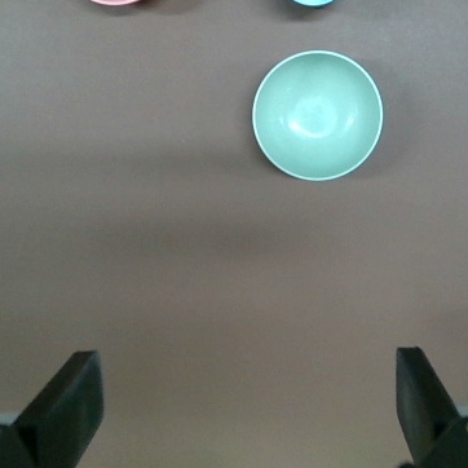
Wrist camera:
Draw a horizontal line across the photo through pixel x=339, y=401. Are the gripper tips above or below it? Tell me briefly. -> The gripper tips appear above pixel x=339, y=401 in the photo.
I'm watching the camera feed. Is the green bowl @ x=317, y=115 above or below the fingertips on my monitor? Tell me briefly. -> In the picture, the green bowl @ x=317, y=115 is above the fingertips.
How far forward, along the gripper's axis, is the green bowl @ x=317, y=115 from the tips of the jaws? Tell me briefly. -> Around 41.2 centimeters to go.
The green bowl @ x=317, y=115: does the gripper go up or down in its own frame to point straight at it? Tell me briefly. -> Move the gripper up.
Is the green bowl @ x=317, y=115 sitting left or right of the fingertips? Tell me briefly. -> Right, that's it.
